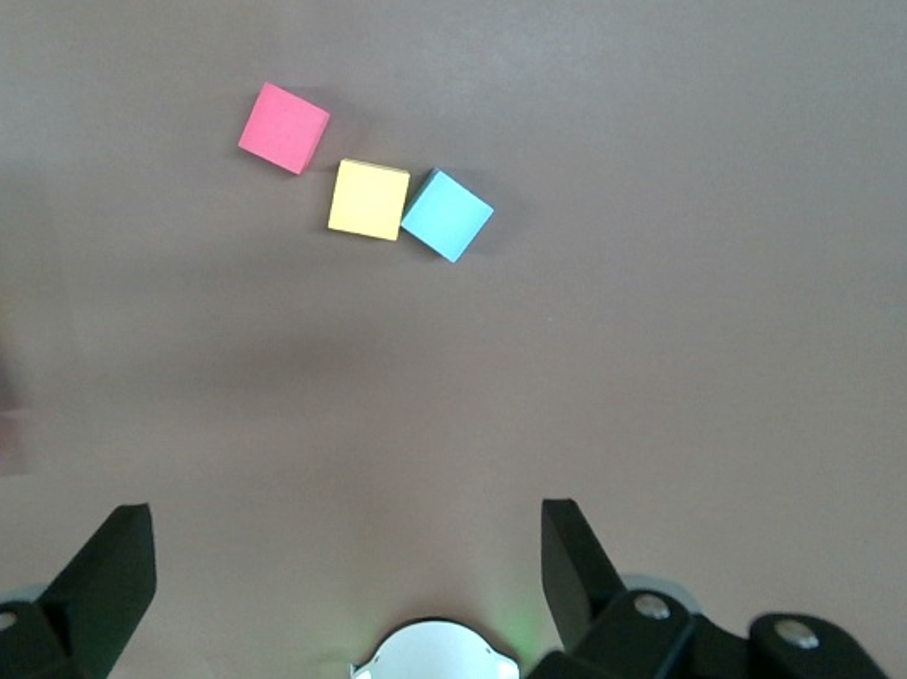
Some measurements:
**If you stuck a marker halfway between the blue cube @ (446,215) and the red-pink block @ (283,130), which side of the marker would the blue cube @ (446,215) be on, right or left?**
right

**If this photo were printed mirror-reversed across a two-page spread, which page would the red-pink block @ (283,130) be on, left or right?**
right

